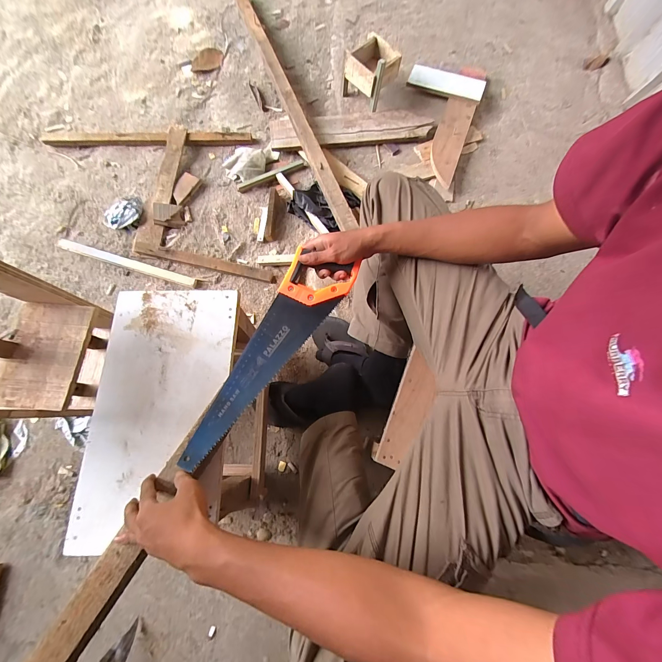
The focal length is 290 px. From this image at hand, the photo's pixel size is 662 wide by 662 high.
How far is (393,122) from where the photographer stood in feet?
3.198

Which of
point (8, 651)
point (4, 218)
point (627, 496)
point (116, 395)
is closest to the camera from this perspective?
point (627, 496)

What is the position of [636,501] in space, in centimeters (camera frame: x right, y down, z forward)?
(21.3, 11.8, 20.3)

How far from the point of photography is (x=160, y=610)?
1.971 ft

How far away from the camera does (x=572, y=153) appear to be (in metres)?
0.322

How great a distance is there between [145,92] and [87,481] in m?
1.259

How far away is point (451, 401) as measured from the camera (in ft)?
1.471

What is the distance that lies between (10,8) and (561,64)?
2.162 metres

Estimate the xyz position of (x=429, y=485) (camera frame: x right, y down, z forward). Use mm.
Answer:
(141, 223, 420)

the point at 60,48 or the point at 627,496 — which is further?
the point at 60,48

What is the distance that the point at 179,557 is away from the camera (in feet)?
1.037

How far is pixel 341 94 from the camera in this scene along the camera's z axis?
105.0 centimetres

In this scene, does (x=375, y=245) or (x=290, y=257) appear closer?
(x=375, y=245)

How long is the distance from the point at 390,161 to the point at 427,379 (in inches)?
30.36

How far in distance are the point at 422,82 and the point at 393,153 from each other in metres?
0.324

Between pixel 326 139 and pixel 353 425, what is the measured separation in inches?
35.81

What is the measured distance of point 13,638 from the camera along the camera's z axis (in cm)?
58.5

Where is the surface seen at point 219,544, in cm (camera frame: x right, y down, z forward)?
(-11.8, 22.6, 30.9)

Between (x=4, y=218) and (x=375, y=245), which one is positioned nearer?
(x=375, y=245)

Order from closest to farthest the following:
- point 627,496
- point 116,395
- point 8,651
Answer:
1. point 627,496
2. point 116,395
3. point 8,651

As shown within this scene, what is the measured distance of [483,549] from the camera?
38.6 cm

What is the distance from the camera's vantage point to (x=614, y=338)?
0.229m

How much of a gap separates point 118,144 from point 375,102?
867 mm
